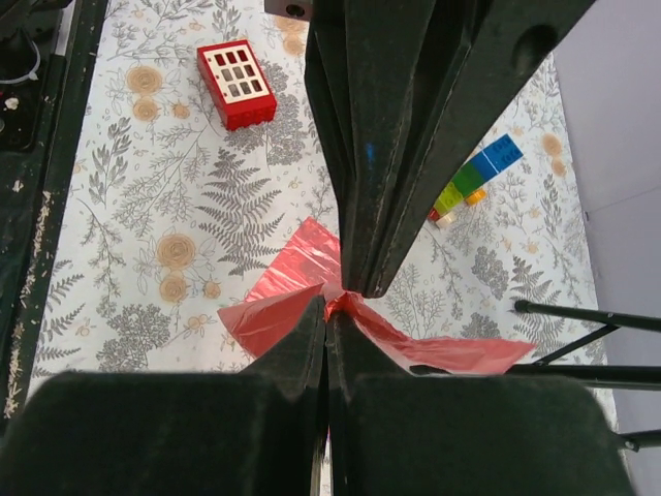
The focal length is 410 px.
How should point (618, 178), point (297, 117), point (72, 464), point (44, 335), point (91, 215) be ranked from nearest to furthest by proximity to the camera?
point (72, 464) < point (44, 335) < point (91, 215) < point (297, 117) < point (618, 178)

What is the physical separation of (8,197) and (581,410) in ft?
1.70

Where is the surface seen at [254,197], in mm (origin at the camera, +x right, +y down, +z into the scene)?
(-90, -65, 480)

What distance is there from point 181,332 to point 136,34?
36.7cm

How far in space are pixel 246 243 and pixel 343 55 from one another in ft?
1.19

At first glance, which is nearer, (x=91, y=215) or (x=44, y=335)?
(x=44, y=335)

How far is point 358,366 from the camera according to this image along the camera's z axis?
84 mm

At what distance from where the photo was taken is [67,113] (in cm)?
44.8

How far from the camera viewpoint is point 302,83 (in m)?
0.55

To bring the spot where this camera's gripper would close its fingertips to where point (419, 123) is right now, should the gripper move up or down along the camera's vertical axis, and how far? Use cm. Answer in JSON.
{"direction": "up", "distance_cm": 5.0}

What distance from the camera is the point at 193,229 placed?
449mm

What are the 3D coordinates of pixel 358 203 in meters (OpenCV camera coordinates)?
(0.007, -0.013, 0.107)

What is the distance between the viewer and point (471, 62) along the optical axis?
3.33 inches

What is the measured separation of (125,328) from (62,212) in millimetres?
140

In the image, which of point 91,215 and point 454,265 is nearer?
point 91,215

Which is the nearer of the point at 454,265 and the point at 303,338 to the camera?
the point at 303,338

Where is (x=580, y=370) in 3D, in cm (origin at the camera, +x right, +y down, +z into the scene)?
(20.0, 9.4, 32.1)

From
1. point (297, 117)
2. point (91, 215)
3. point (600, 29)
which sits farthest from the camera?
point (600, 29)

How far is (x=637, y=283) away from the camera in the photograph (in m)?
0.55

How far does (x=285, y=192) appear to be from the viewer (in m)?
0.49

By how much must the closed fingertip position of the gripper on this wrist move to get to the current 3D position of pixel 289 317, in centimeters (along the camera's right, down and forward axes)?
(-1.6, 0.9, 2.4)

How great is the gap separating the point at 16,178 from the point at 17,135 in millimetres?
45

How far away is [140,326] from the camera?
408mm

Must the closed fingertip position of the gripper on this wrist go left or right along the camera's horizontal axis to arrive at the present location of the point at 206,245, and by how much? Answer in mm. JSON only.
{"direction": "left", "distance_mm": 137}

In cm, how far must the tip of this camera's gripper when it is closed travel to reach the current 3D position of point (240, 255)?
32.4

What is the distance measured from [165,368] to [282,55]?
421 mm

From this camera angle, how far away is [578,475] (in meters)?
0.03
